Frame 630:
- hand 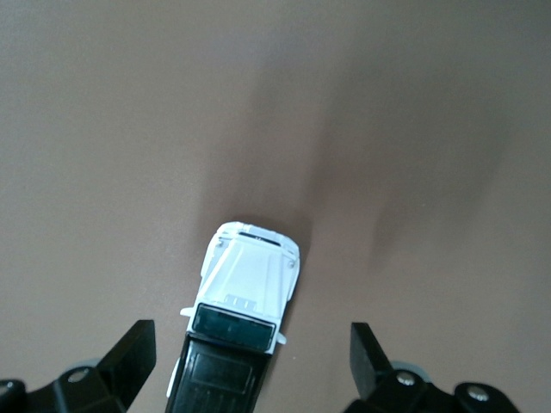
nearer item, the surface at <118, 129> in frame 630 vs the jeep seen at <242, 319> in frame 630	the jeep seen at <242, 319> in frame 630
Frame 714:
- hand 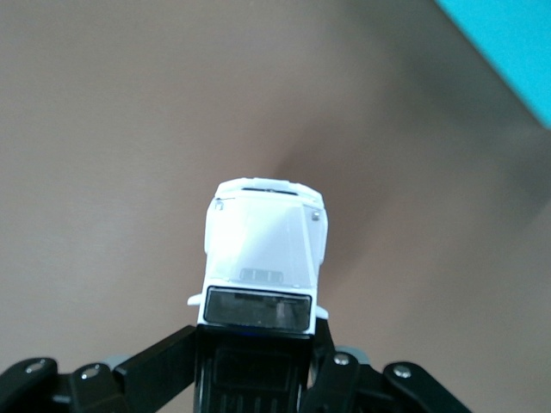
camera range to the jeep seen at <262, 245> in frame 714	136 millimeters
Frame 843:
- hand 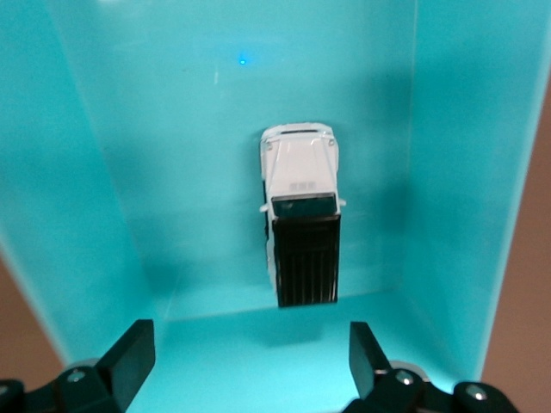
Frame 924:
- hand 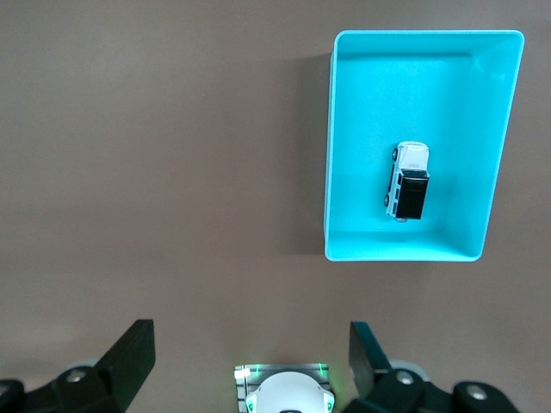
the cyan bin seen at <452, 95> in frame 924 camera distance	533 millimeters
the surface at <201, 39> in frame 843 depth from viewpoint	202 millimeters
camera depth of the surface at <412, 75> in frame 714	267 millimeters
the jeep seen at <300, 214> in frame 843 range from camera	207 millimeters
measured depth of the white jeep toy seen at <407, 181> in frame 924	525 millimeters
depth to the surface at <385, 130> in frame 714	271 millimeters
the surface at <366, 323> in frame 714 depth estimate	296 millimeters
